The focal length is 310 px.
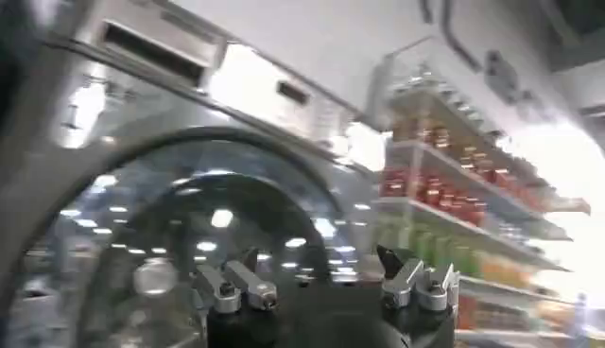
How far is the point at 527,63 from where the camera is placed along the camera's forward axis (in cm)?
349.6

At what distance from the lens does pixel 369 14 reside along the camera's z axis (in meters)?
1.984

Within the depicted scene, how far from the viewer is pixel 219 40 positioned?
510mm

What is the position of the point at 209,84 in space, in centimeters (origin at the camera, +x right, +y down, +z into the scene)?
(-15.5, -15.3, 50.1)

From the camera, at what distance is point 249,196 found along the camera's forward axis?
0.562 m

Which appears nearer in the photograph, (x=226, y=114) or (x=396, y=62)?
(x=226, y=114)

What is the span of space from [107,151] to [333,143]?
1.281ft

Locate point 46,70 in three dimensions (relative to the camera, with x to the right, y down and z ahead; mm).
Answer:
(-346, -146, 413)

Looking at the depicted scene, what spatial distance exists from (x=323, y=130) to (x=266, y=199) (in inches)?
6.97

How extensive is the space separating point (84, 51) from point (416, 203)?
1.586 metres

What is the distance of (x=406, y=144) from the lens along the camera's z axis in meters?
1.706

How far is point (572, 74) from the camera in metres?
3.882

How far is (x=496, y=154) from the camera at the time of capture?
2.366 meters

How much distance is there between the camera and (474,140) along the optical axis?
7.160 feet

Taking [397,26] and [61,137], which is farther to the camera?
[397,26]

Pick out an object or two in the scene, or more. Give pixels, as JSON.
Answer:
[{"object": "round glass door", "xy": [190, 217]}]

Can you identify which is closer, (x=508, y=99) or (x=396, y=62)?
(x=396, y=62)

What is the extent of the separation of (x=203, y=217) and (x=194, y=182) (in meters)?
0.062
